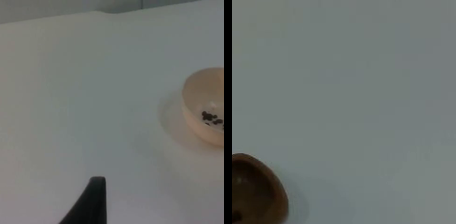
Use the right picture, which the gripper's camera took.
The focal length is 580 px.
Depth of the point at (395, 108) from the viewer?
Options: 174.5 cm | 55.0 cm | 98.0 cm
55.0 cm
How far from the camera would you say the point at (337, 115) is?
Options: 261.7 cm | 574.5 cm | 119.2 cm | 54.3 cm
54.3 cm
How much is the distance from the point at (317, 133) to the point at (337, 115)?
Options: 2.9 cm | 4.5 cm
2.9 cm
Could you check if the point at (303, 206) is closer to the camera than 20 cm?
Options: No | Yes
No
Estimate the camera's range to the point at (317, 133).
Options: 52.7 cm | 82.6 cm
52.7 cm
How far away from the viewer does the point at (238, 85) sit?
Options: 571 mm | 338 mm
571 mm
